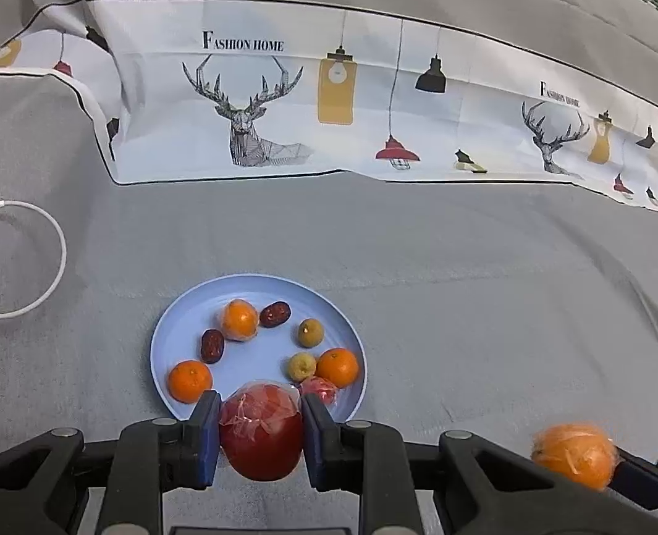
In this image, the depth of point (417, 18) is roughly 665 millimetres.
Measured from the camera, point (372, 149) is 734 millimetres away.
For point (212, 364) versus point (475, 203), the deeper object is point (475, 203).
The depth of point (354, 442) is 101 millimetres.
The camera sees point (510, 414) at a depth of 440 millimetres.
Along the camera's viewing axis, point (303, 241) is 558 millimetres out.
